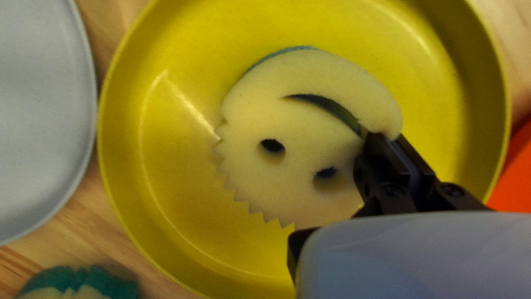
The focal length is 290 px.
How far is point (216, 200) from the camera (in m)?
0.212
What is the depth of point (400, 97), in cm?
18.9
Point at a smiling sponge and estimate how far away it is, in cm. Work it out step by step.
Location: (307, 130)
Opposite edges: (260, 212), (343, 57)
Span in pixels = √((343 − 260)² + (212 − 57)²) = 176 px
Actual span ≈ 9.6 cm
Distance from the camera = focal length × actual span ÷ span in pixels = 290 × 9.6 ÷ 176 = 15.8 cm
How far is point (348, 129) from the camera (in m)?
0.143
